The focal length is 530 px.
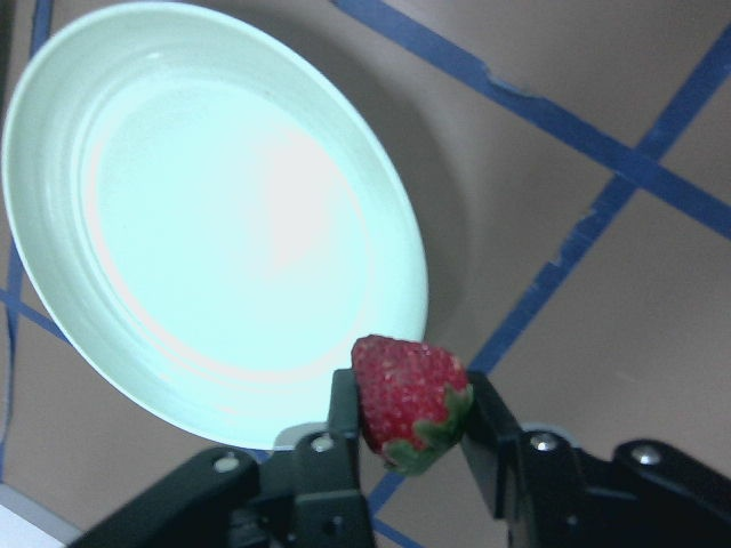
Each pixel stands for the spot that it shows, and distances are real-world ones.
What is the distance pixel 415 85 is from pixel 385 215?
0.05 meters

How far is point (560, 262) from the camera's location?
20.9 centimetres

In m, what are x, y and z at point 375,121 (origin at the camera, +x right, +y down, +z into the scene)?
(0.000, -0.058, 0.206)

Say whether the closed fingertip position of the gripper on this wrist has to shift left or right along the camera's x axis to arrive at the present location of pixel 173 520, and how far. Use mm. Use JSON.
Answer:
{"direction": "left", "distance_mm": 45}

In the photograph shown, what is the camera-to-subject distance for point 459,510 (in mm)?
284

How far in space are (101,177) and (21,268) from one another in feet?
0.33

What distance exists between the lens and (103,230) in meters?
0.26

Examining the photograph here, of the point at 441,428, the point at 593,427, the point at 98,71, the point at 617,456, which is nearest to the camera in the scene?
the point at 617,456

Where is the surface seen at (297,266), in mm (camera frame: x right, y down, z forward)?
(-34, -2, 238)

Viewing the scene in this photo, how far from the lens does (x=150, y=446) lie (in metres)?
0.34

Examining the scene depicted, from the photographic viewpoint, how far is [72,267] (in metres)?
0.27

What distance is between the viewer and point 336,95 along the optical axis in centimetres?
18.1

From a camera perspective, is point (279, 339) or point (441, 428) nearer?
point (441, 428)

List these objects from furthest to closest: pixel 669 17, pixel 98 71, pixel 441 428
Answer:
pixel 98 71
pixel 669 17
pixel 441 428

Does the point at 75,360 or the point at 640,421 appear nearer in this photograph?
the point at 640,421

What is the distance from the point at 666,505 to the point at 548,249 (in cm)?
12.6

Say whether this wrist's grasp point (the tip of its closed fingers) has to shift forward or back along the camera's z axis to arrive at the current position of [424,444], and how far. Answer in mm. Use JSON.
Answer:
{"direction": "back", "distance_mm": 32}

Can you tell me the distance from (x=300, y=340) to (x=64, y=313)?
12.4 centimetres

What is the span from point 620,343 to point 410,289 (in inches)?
3.48

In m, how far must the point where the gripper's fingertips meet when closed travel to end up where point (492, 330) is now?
0.08

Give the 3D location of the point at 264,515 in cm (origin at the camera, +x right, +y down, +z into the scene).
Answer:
(-2.1, 4.7, 10.2)

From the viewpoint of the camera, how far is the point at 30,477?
39.9 centimetres

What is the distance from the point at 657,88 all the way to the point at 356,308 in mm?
140

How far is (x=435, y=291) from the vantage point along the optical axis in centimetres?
23.0

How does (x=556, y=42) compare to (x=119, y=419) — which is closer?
(x=556, y=42)

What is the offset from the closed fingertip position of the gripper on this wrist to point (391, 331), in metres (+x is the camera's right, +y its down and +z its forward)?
(-0.004, -0.013, 0.068)

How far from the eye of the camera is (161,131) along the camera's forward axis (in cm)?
22.7
